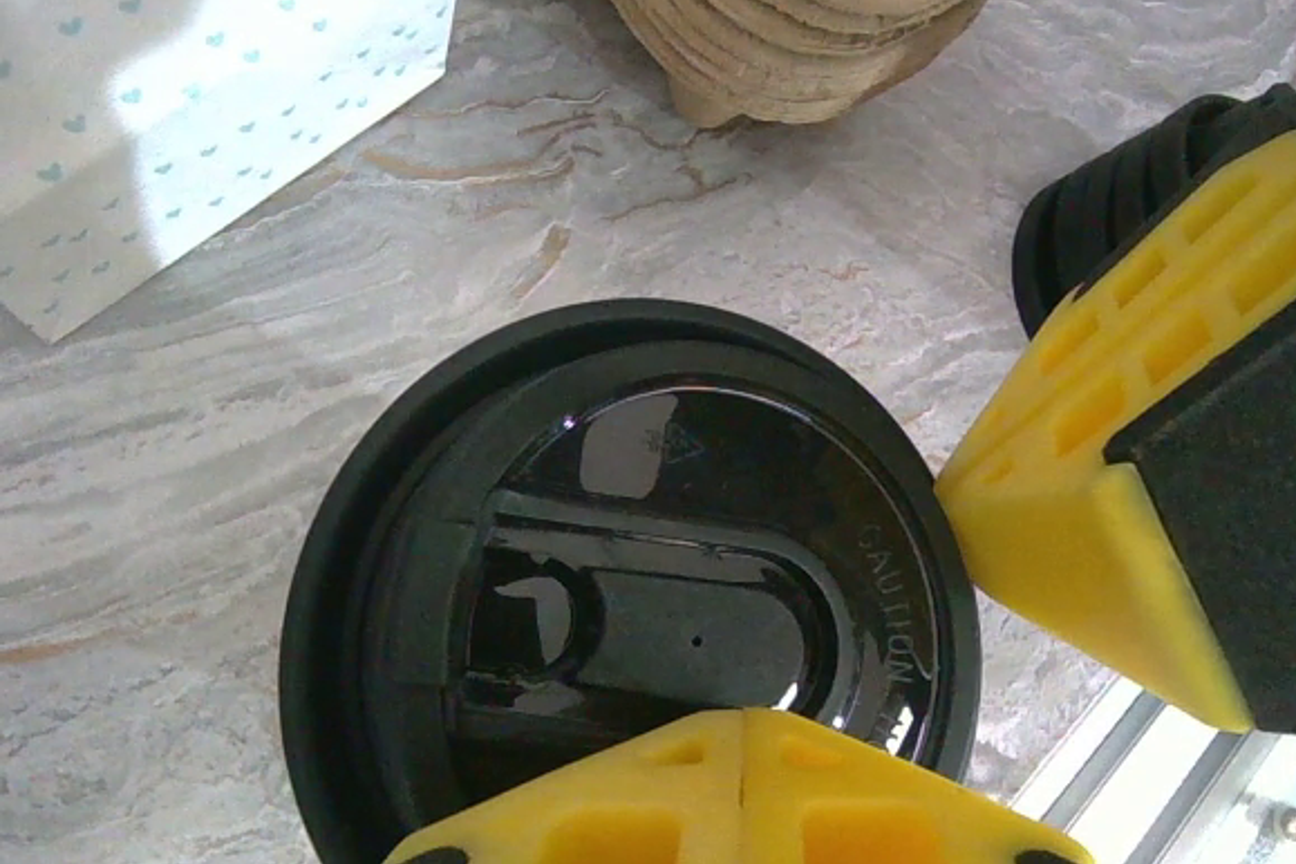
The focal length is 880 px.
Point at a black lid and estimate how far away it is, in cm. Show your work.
Position in the image: (634, 518)
Endpoints: (283, 637), (935, 507)
Apparent span = sqrt((935 - 283)^2 + (637 - 507)^2) = 665 px
Real span: about 7.7 cm
Distance from the camera = focal length * real span / apparent span = 880 * 7.7 / 665 = 10.2 cm
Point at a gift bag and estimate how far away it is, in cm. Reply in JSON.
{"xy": [202, 43], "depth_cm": 14.6}
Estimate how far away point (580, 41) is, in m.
0.245
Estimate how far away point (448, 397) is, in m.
0.103
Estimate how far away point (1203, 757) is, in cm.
27.6
